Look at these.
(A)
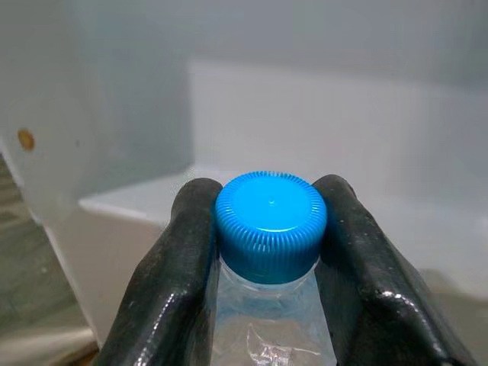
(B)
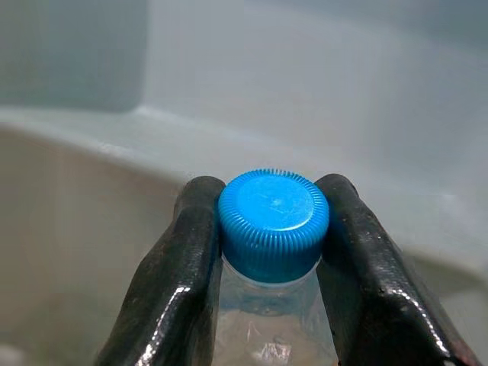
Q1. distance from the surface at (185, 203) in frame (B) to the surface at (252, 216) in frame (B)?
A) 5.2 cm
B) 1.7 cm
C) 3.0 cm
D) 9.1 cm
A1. B

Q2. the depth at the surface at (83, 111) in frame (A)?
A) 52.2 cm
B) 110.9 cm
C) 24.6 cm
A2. C

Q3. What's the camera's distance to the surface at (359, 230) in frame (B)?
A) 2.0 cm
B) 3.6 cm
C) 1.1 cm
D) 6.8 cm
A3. D

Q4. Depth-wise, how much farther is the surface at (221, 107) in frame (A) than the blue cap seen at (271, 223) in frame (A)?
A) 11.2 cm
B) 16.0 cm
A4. B

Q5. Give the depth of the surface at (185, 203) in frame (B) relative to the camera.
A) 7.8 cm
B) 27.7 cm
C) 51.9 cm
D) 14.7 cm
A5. A

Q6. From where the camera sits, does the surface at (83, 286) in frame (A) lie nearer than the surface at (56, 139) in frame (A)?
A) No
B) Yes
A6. A

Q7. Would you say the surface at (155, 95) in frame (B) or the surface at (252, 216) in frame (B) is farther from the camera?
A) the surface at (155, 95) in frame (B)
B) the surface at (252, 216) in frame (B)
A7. A

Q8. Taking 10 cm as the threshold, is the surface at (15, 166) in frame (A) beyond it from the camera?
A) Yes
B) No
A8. A

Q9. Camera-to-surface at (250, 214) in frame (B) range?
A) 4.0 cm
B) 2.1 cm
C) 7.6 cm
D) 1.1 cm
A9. C

